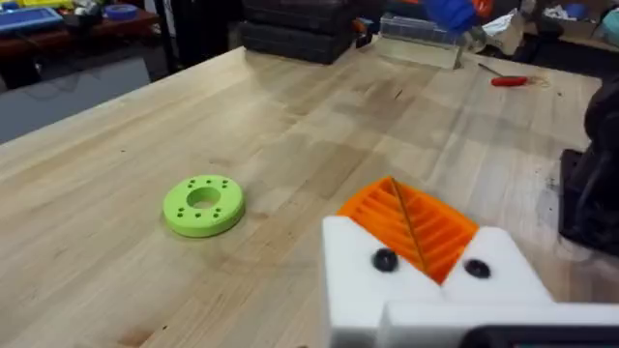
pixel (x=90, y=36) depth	133.1 centimetres.
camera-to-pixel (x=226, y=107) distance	61.9 centimetres.
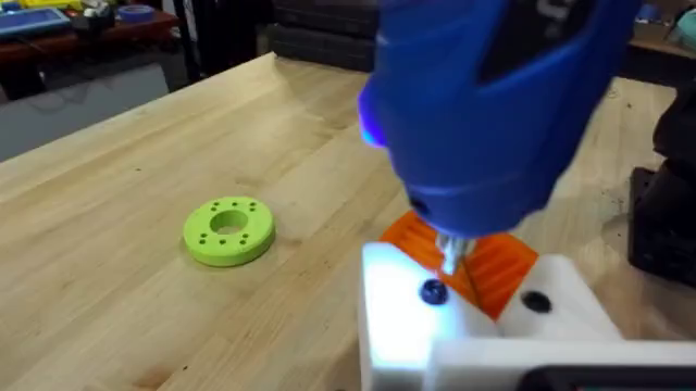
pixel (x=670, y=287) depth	37.3 centimetres.
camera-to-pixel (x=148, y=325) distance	32.6 centimetres.
